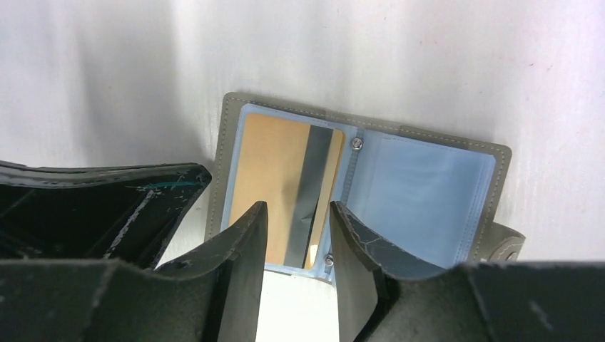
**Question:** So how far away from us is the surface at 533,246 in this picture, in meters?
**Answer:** 0.179 meters.

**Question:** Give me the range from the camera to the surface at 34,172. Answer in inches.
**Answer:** 5.1 inches.

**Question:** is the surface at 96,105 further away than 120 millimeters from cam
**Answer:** Yep.

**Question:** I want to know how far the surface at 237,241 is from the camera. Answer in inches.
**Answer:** 3.7 inches.

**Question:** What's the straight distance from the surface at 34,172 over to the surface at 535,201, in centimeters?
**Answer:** 25.1 centimeters.

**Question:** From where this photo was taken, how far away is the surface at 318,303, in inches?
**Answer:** 7.8 inches.

